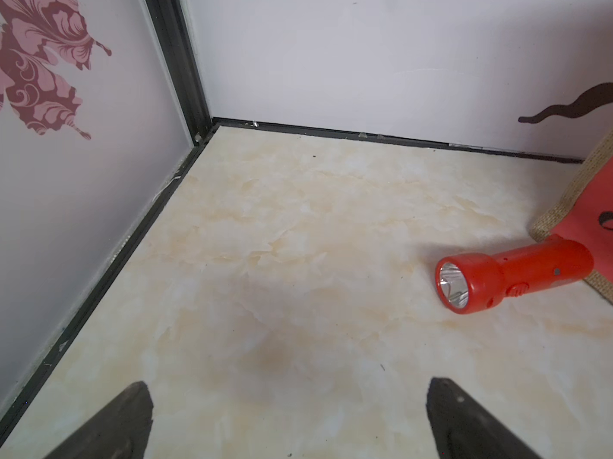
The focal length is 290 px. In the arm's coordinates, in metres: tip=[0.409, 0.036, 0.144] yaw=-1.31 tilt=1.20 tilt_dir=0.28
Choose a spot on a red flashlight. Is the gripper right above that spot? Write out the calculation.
Red flashlight: pixel (477, 278)
Where the gripper would land: (297, 455)
Gap right in the image ≈ 0.139 m
Gap up in the image ≈ 0.097 m
Image right, in the arm's axes = (cos(yaw), sin(yaw)) = (cos(-1.31), sin(-1.31)) = (0.258, -0.966)
Image up, in the arm's axes = (-sin(yaw), cos(yaw)) = (0.966, 0.258)
Move = gap right · image right + gap up · image up = 0.139 · (0.258, -0.966) + 0.097 · (0.966, 0.258) = (0.130, -0.109) m
Goal = tip + move = (0.409, 0.036) + (0.130, -0.109) = (0.539, -0.073) m
Distance to move = √(0.130² + (-0.109)²) = 0.170 m
Lined up (within 0.02 m)? 0.170 ≥ 0.02, so no
